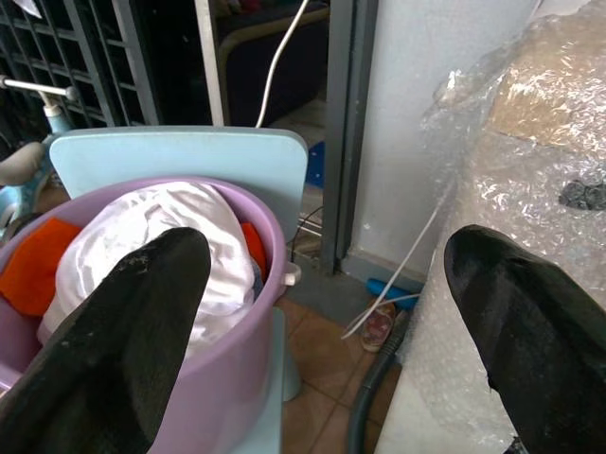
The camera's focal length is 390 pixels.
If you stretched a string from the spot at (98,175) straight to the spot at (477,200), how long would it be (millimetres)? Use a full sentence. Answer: The direct distance between the spot at (98,175) and the spot at (477,200) works out to 529 millimetres.
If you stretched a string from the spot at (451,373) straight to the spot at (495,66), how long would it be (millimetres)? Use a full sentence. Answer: The direct distance between the spot at (451,373) and the spot at (495,66) works out to 276 millimetres.
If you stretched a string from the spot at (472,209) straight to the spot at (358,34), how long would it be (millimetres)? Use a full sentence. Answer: The direct distance between the spot at (472,209) and the spot at (358,34) works out to 641 millimetres.
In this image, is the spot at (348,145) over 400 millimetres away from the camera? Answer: Yep.
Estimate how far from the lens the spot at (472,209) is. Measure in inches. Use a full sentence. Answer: The estimated depth of the spot at (472,209) from the camera is 11.7 inches.
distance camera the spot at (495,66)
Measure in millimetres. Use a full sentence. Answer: From the viewpoint of this photo, the spot at (495,66) is 260 millimetres away.
